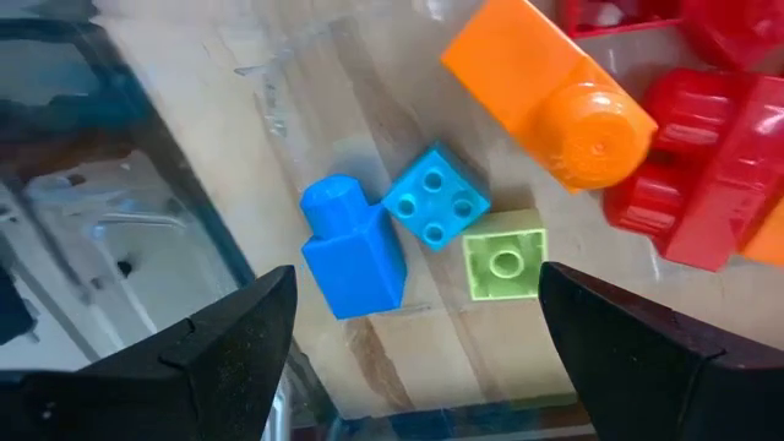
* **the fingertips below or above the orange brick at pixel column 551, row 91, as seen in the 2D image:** below
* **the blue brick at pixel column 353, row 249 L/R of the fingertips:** left
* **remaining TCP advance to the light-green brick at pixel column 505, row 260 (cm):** 5
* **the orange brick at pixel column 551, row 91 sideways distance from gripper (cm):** right by 4
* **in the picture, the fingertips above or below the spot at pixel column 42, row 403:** above
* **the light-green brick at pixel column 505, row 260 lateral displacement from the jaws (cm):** right by 4
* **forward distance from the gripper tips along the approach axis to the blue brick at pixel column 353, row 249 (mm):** 55
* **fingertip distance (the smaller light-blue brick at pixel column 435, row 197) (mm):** 58
